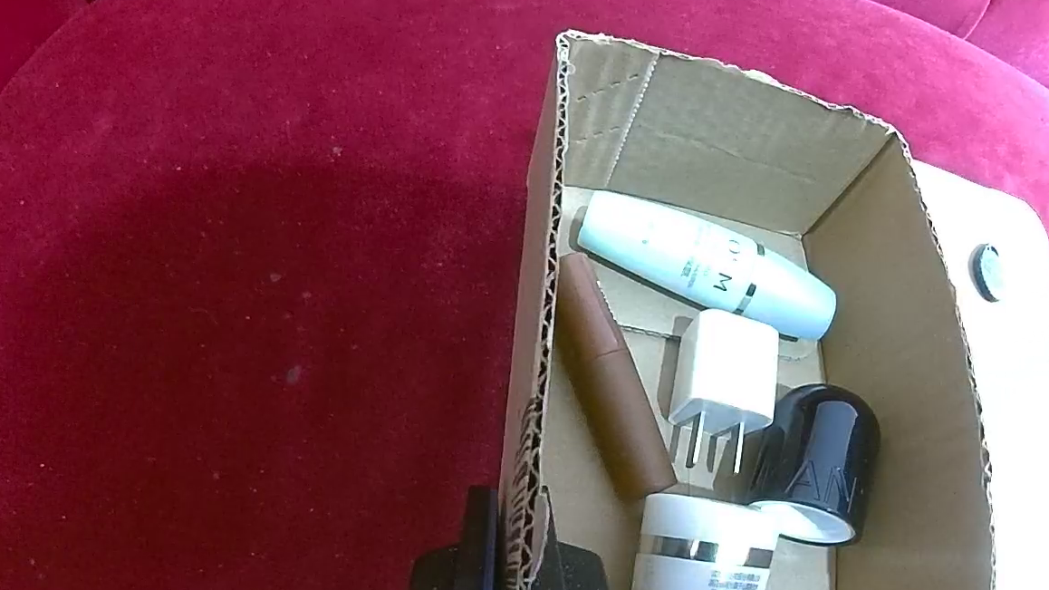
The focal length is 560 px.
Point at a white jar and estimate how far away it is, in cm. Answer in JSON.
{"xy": [702, 567], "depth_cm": 12.1}
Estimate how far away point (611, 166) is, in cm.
18.0
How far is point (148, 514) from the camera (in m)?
0.15
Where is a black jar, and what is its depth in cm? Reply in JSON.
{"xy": [815, 463], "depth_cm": 12.9}
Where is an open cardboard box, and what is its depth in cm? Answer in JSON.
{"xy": [938, 368], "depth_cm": 12.1}
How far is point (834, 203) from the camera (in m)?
0.17
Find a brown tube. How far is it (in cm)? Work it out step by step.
Pixel: (611, 377)
Opposite edges: (573, 392), (635, 366)
Size in pixels = √((635 − 573)² + (392 − 366)²) = 67 px
Physical size ≈ 1.9 cm
Depth = focal length × physical size / size in pixels = 560 × 1.9 / 67 = 15.9 cm
